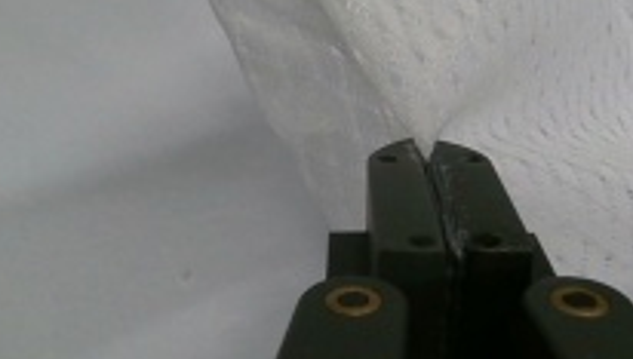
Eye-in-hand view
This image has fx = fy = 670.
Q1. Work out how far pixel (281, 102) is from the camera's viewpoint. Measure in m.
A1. Looks like 0.130 m.

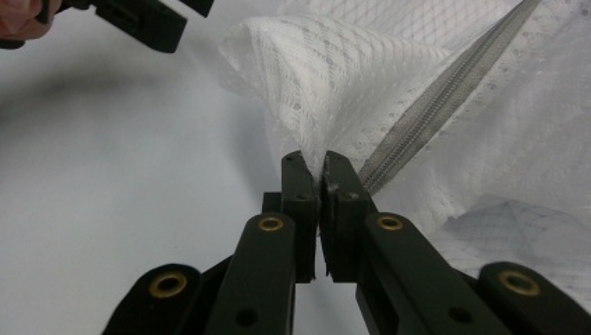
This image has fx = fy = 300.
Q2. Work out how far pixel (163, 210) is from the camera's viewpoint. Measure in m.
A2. Looks like 0.177 m.

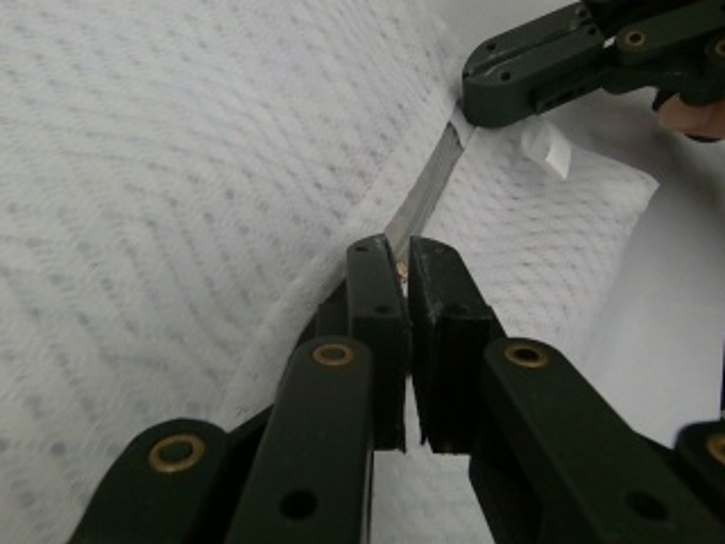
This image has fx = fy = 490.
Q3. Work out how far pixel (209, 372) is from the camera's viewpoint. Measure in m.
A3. Looks like 0.093 m.

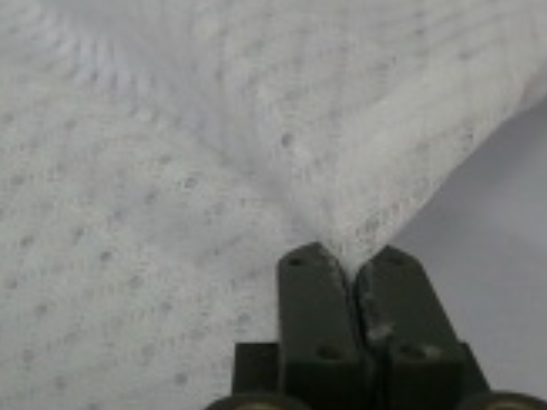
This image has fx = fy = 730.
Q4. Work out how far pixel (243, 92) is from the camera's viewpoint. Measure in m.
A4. Looks like 0.141 m.

